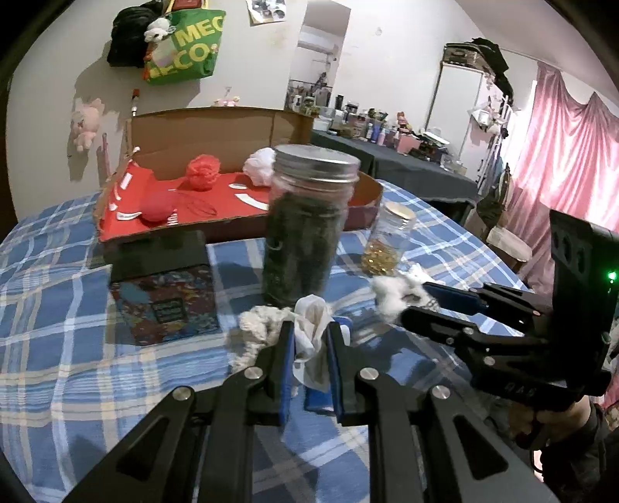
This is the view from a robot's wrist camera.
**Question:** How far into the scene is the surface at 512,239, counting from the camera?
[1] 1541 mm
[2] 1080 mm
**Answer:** 1

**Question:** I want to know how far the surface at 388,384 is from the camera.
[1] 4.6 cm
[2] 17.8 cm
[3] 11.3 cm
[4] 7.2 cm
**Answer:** 4

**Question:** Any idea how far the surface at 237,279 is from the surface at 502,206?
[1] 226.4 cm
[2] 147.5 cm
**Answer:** 1

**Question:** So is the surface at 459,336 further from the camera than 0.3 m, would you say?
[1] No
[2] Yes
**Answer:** 1

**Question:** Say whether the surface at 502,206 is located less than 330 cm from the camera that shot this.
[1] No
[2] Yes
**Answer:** 2

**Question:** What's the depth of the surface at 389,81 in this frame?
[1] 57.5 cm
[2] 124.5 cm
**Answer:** 2

